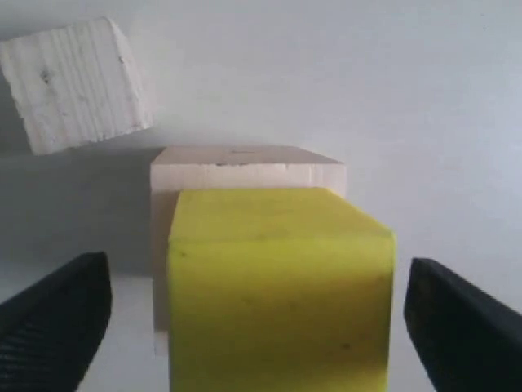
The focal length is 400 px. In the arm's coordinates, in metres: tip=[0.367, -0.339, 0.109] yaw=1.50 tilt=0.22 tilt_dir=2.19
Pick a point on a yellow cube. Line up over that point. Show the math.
Yellow cube: at (280, 273)
Going straight down, the gripper lands at: (265, 285)
Gap right in the image ≈ 0.001 m
Gap up in the image ≈ 0.012 m
Image right, in the arm's axes = (cos(yaw), sin(yaw)) = (cos(1.50), sin(1.50)) = (0.071, 0.997)
Image up, in the arm's axes = (-sin(yaw), cos(yaw)) = (-0.997, 0.071)
Move = gap right × image right + gap up × image up = 0.001 × (0.071, 0.997) + 0.012 × (-0.997, 0.071) = (-0.012, 0.002) m
New position = tip + move = (0.367, -0.339) + (-0.012, 0.002) = (0.355, -0.337) m
Distance to move = √((-0.012)² + 0.002²) = 0.012 m
Lined up before the move (within 0.02 m)? 0.012 < 0.02, so yes
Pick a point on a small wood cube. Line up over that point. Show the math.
Small wood cube: at (73, 75)
Going straight down, the gripper lands at: (265, 285)
Gap right in the image ≈ -0.068 m
Gap up in the image ≈ 0.062 m
Image right, in the arm's axes = (cos(yaw), sin(yaw)) = (cos(1.50), sin(1.50)) = (0.071, 0.997)
Image up, in the arm's axes = (-sin(yaw), cos(yaw)) = (-0.997, 0.071)
Move = gap right × image right + gap up × image up = -0.068 × (0.071, 0.997) + 0.062 × (-0.997, 0.071) = (-0.067, -0.063) m
New position = tip + move = (0.367, -0.339) + (-0.067, -0.063) = (0.300, -0.402) m
Distance to move = √((-0.067)² + (-0.063)²) = 0.092 m
Lined up before the move (within 0.02 m)? 0.092 ≥ 0.02, so no
